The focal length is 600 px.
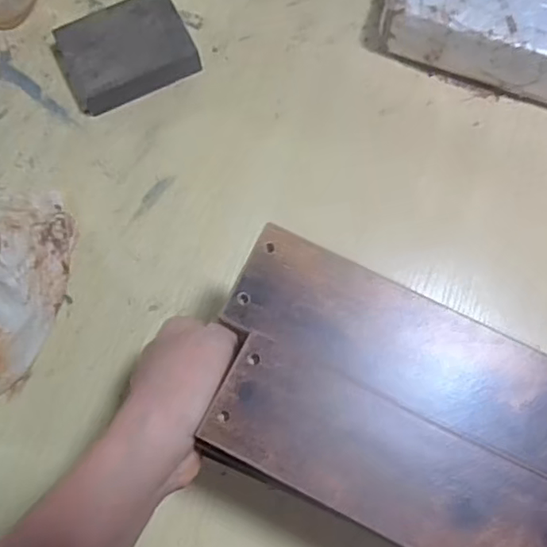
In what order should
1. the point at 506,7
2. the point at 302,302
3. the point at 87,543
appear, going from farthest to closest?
the point at 506,7 > the point at 302,302 > the point at 87,543

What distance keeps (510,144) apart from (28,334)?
0.411 m

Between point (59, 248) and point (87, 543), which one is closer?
point (87, 543)

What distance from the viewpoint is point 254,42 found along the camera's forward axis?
0.525m

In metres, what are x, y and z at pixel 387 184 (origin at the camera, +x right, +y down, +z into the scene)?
(0.096, -0.071, 0.495)

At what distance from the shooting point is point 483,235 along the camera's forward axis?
479mm

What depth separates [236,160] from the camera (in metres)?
0.498

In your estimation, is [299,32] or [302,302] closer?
[302,302]

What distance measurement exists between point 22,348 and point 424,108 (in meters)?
0.370

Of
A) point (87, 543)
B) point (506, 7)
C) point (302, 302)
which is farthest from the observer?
point (506, 7)

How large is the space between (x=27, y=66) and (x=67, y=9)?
0.202ft

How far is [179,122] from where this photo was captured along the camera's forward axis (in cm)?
50.6

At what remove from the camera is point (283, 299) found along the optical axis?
324mm

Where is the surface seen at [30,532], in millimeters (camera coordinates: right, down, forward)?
(-106, 115, 260)

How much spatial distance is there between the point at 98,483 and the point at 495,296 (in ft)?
1.076

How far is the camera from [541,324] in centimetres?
45.2

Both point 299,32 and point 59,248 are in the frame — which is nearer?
point 59,248

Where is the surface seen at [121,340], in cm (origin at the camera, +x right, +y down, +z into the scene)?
(-11.6, 5.5, 46.3)

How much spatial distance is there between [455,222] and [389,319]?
0.650 feet

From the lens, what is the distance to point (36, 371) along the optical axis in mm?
456

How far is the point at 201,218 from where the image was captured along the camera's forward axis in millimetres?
483

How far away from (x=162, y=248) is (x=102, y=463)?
0.229 metres

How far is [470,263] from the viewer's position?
473mm
